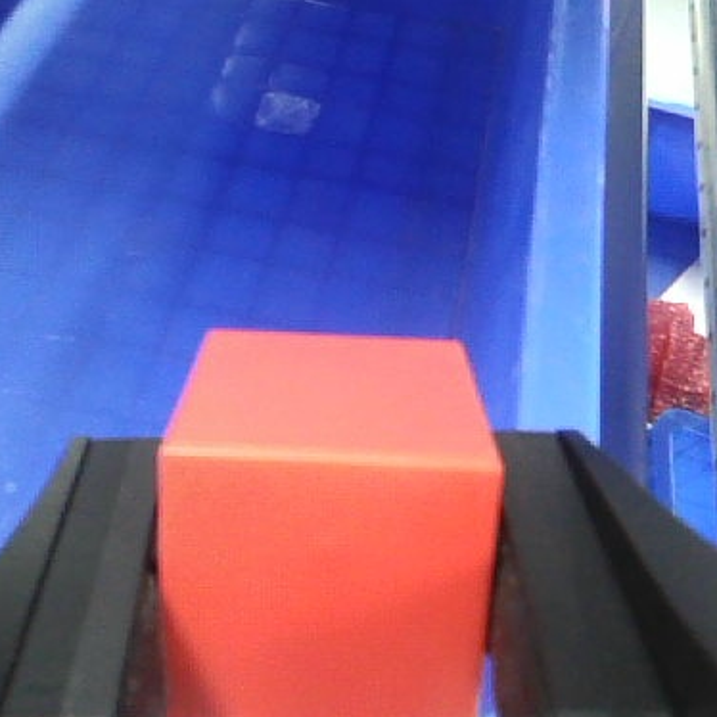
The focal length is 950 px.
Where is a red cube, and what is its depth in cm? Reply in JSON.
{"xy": [330, 531], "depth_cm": 9.1}
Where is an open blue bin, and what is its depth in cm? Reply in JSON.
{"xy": [551, 100], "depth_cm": 27.3}
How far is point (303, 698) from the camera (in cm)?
9.9
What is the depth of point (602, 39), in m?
0.292
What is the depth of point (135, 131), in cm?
50.0
